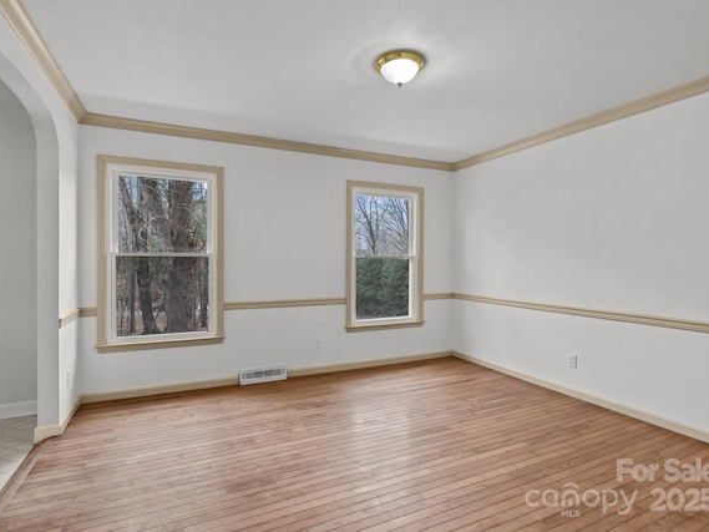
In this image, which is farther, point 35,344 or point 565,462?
point 35,344

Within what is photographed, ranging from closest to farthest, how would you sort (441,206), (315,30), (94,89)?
(315,30) < (94,89) < (441,206)

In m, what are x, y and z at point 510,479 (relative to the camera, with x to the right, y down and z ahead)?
(0.92, 1.26, 2.39)

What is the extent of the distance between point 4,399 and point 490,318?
190 inches

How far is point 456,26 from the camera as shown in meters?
2.26

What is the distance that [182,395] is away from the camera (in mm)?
3770

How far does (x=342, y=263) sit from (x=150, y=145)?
7.57 ft

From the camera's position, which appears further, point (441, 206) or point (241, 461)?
point (441, 206)

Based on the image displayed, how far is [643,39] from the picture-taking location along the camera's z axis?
239cm

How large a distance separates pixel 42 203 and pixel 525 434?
3885mm

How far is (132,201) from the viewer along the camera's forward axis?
3748 millimetres

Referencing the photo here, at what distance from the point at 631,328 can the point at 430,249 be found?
7.83 ft

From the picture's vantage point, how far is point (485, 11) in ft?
6.99

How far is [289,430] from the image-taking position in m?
3.03

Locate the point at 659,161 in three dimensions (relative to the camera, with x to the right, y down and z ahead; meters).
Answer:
(2.41, -0.83, 3.20)

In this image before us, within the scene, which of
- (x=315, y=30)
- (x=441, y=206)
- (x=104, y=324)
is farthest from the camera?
(x=441, y=206)

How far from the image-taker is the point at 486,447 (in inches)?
109

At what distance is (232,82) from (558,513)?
3.40 meters

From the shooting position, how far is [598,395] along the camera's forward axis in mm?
3642

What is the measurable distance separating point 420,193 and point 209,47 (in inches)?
126

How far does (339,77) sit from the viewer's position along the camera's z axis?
2.88 metres

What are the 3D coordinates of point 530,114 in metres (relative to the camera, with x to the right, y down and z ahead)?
(1.56, -1.35, 3.59)

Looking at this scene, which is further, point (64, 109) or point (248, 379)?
point (248, 379)
